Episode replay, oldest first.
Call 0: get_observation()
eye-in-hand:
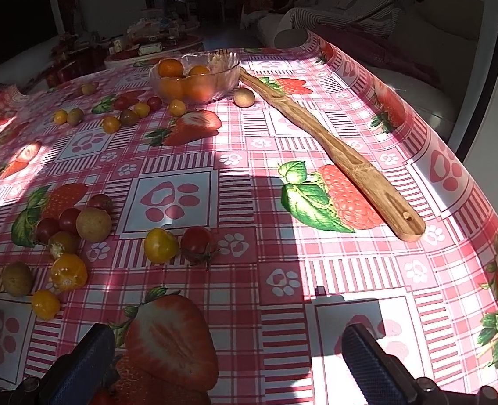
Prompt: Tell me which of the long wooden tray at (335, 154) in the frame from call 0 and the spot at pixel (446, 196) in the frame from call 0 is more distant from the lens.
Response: The long wooden tray at (335, 154) in the frame from call 0.

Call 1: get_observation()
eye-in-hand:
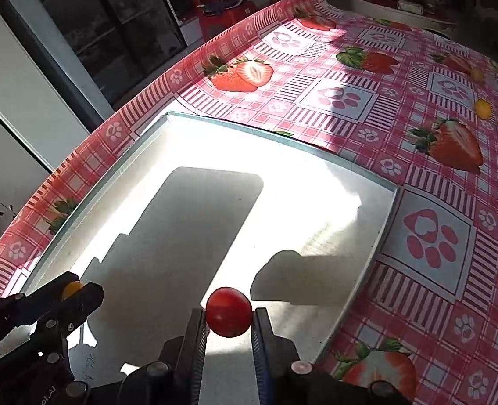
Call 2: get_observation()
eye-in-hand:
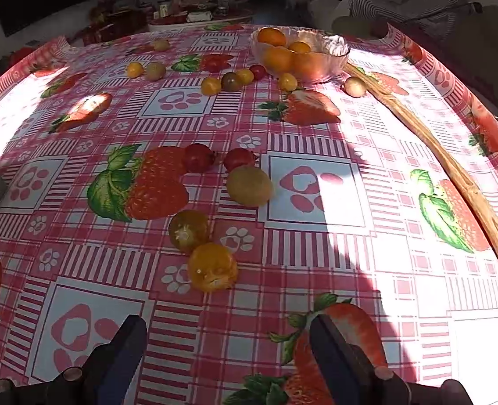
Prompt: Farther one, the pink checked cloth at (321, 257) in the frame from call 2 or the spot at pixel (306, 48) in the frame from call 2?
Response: The spot at pixel (306, 48) in the frame from call 2.

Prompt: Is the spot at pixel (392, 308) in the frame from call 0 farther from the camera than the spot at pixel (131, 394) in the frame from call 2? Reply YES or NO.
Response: YES.

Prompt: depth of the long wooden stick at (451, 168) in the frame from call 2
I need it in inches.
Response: Approximately 8 inches.

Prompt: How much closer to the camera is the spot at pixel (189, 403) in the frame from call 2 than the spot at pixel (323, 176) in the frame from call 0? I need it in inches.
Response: 5 inches.

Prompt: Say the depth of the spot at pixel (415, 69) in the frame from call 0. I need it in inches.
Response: Approximately 28 inches.

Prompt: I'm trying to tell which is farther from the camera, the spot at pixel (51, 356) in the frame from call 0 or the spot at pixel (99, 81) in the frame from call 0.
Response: The spot at pixel (99, 81) in the frame from call 0.

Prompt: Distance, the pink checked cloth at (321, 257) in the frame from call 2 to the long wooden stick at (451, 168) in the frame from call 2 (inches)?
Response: Approximately 7 inches.

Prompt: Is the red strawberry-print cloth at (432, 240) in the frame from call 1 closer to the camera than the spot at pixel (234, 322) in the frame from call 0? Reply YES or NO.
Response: NO.

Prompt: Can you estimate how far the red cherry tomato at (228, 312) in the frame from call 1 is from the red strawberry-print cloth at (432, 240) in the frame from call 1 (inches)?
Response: Approximately 6 inches.

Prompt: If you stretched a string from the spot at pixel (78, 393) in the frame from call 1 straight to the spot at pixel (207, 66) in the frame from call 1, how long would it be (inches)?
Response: Approximately 13 inches.

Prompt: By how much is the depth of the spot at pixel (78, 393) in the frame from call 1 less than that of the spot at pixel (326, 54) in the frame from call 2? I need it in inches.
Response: 8 inches.

